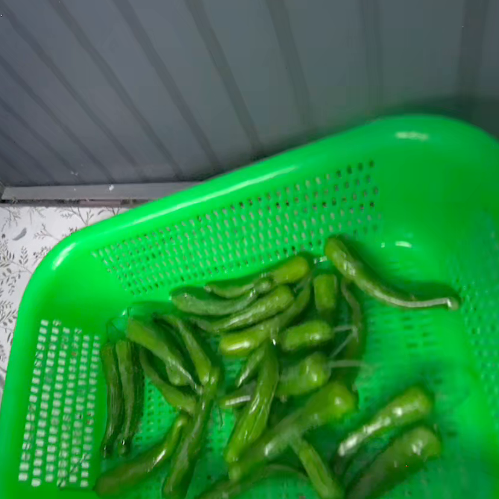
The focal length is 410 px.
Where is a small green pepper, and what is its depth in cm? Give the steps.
Location: (120, 480)
Opposite edges: (99, 495), (184, 428)
Span in the image = sqrt((184 - 99)^2 + (495 - 428)^2) = 108 px
True span ≈ 9.4 cm
Depth = focal length * true span / span in the image = 410 * 9.4 / 108 = 35.7 cm
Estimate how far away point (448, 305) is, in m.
0.283
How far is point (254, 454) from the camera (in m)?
0.305
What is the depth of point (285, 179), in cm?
29.8
